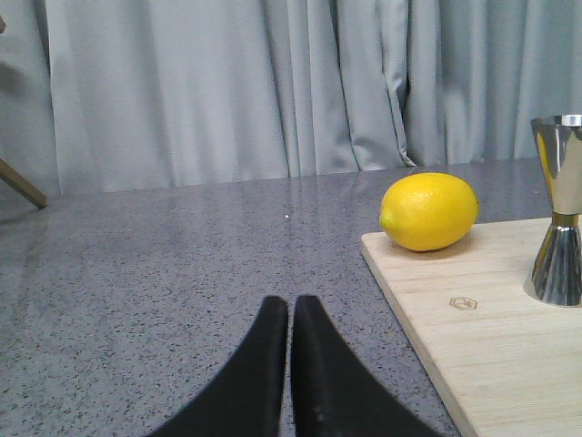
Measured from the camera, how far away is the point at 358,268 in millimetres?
398

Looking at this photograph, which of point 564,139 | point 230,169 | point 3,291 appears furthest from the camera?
point 230,169

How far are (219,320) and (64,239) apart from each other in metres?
0.29

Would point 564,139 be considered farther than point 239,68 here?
No

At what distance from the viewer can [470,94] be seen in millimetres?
722

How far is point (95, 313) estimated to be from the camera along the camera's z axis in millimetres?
359

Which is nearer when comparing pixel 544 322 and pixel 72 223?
pixel 544 322

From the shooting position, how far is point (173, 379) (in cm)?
27.6

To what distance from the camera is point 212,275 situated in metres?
0.41

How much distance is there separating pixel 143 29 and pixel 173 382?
57.2cm

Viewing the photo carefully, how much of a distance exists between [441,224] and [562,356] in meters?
0.13

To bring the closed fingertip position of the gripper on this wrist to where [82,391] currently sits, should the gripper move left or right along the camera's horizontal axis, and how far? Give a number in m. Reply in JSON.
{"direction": "left", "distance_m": 0.126}

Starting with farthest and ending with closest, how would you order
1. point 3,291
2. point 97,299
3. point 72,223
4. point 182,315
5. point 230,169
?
point 230,169
point 72,223
point 3,291
point 97,299
point 182,315

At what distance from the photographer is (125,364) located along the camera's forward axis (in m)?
0.29

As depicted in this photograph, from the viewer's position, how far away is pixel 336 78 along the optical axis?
707 mm

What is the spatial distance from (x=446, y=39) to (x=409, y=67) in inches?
3.31

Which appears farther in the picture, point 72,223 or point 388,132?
point 388,132

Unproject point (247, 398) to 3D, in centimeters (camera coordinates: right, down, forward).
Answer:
(-0.7, 3.1, 7.0)

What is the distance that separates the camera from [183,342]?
0.31m

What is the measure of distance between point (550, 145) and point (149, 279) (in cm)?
33.4

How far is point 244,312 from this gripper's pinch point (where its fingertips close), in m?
0.23

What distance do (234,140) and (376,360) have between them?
50.7 cm

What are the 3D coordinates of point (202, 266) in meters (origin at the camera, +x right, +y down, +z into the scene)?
(-0.085, 0.063, 0.429)

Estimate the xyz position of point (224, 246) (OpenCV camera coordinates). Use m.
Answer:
(-0.071, 0.049, 0.475)

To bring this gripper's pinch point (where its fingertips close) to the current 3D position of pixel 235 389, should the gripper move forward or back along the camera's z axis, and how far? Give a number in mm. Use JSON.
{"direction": "back", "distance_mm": 44}

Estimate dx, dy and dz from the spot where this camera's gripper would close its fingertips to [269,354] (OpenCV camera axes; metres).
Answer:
(-0.004, -0.004, -0.032)

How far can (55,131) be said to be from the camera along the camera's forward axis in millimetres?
692
